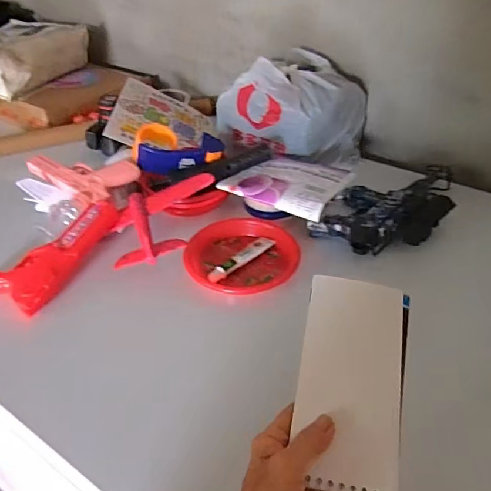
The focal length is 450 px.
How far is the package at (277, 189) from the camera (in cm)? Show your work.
Endpoints: (216, 186), (354, 174)
True size ~ 21.8 cm
Size in pixels = sqrt((354 - 216)**2 + (186 - 174)**2) = 139 px
Distance from the camera = focal length * true size / size in pixels = 450 * 21.8 / 139 = 70.6 cm
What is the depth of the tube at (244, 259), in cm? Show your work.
Endpoints: (208, 280), (270, 239)
True size ~ 10.7 cm
Size in pixels = sqrt((270 - 208)**2 + (280 - 239)**2) = 74 px
Distance from the camera = focal length * true size / size in pixels = 450 * 10.7 / 74 = 65.1 cm
